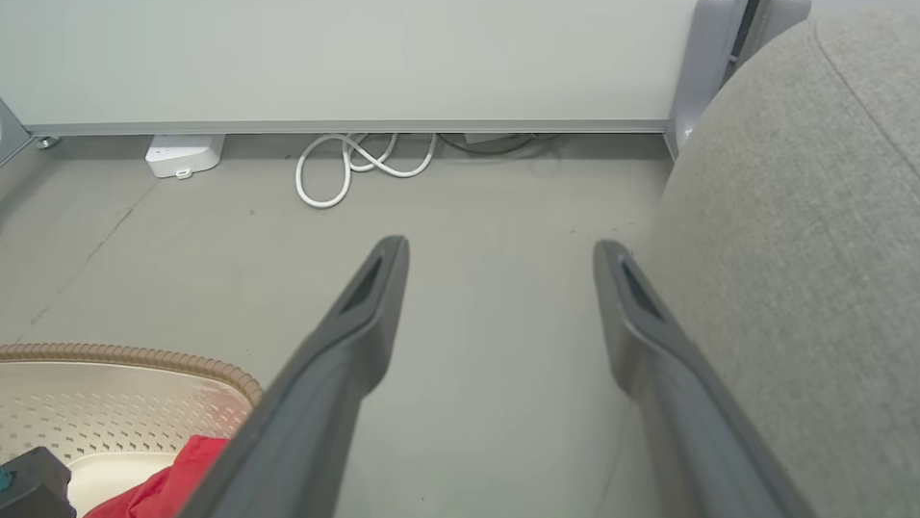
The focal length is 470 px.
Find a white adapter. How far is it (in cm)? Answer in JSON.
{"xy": [181, 156], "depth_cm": 66.8}
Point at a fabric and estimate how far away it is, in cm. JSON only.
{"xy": [881, 259], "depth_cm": 14.0}
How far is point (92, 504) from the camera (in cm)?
37.2
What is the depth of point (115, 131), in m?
0.651
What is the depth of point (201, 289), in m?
0.537
